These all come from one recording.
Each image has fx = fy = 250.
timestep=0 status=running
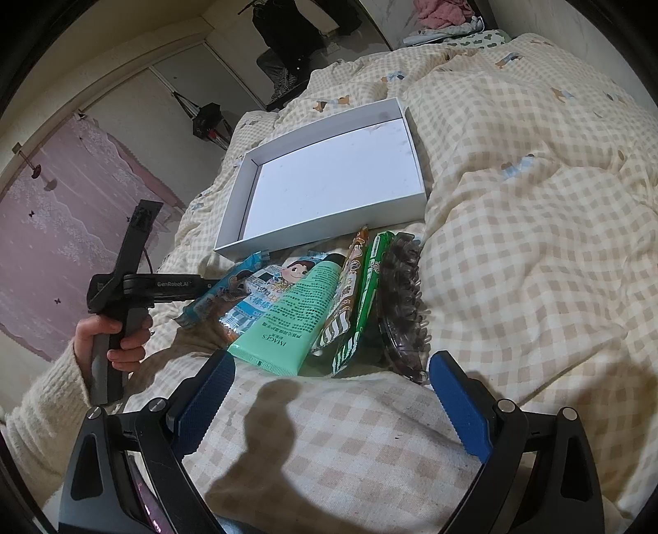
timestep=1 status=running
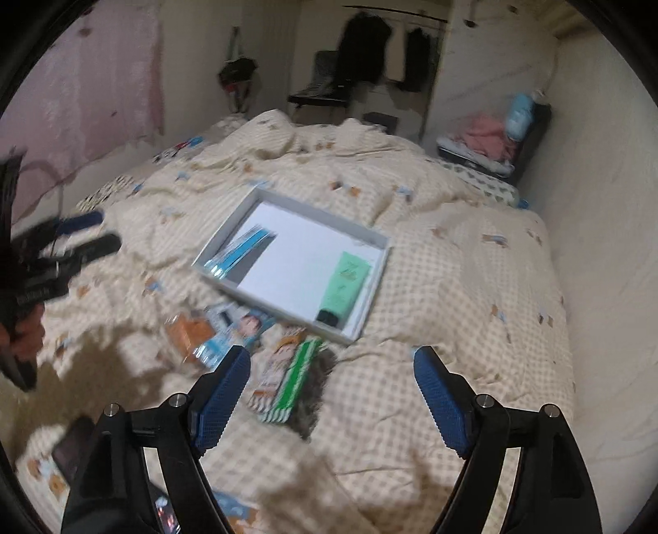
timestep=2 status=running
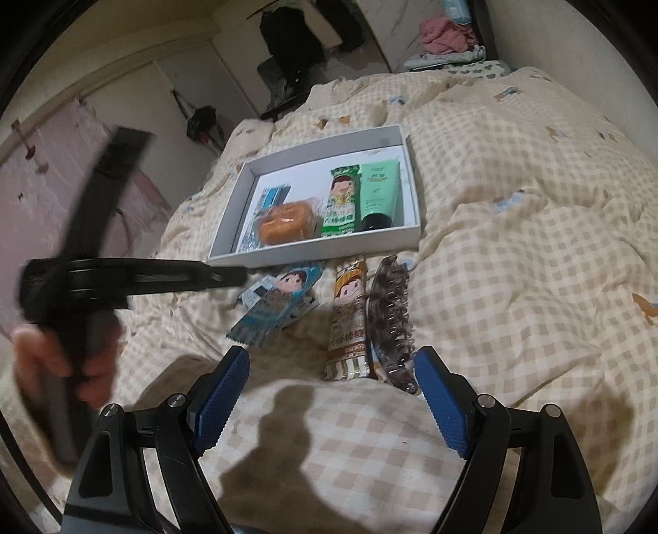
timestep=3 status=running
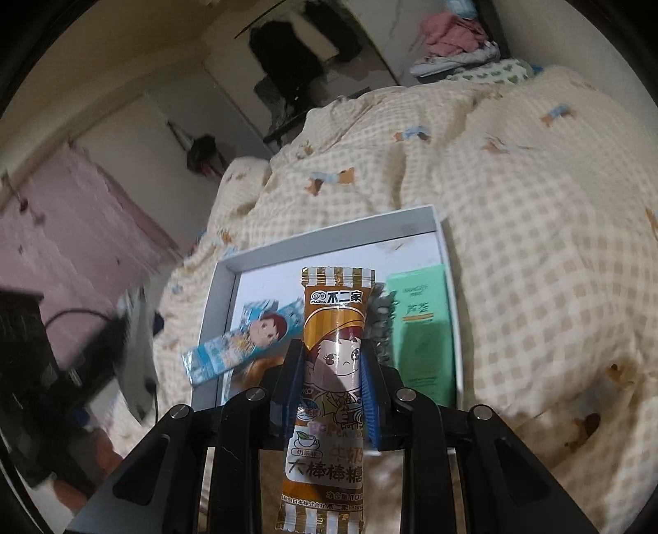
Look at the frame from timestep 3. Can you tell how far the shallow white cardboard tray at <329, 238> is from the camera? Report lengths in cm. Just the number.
25.6
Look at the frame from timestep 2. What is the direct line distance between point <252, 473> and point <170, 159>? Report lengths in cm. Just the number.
209.4
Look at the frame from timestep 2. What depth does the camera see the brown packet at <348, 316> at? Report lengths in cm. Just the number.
22.0
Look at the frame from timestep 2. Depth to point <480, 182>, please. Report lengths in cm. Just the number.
19.4
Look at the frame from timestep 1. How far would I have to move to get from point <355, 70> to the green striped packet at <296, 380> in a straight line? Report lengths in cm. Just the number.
230.3
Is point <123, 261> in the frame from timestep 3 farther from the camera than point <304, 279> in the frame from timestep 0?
Yes.
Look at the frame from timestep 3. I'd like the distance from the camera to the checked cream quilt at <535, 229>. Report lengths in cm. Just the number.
12.8
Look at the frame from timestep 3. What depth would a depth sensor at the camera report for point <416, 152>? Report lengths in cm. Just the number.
30.9
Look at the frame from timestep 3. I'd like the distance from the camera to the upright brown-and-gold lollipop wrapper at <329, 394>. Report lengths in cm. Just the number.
10.3
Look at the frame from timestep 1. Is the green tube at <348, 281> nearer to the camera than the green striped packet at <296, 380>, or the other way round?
green striped packet
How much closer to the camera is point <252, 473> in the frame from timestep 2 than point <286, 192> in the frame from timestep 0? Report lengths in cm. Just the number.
25.6
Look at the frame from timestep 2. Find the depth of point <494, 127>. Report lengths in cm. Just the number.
19.6
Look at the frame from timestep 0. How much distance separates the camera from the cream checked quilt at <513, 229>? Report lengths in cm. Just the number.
13.0
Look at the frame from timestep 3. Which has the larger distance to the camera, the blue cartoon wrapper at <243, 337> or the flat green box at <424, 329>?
blue cartoon wrapper
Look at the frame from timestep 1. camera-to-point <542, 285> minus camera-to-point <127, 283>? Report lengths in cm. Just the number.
10.6
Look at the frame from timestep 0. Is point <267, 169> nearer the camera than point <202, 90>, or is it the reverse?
point <267, 169>
